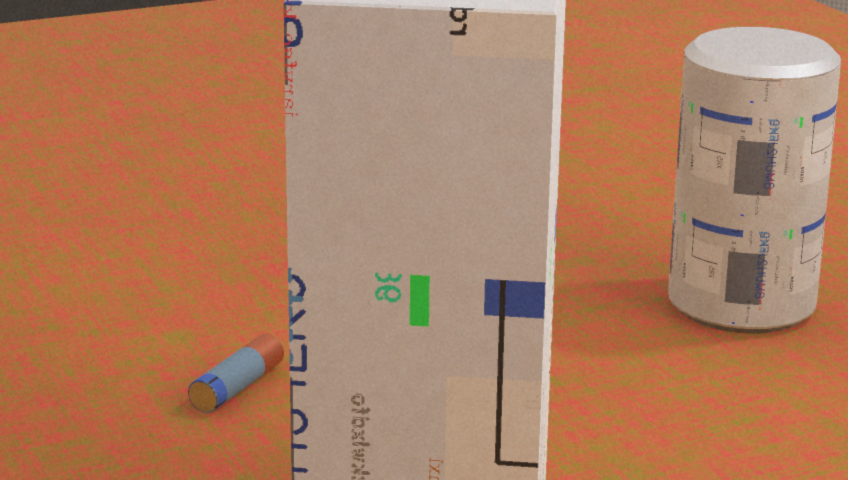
camera depth of the battery at column 235, row 373: 0.760 m
which farther the can at column 752, row 177 vs pixel column 331, row 327: the can at column 752, row 177
depth of pixel column 435, row 280: 0.577 m
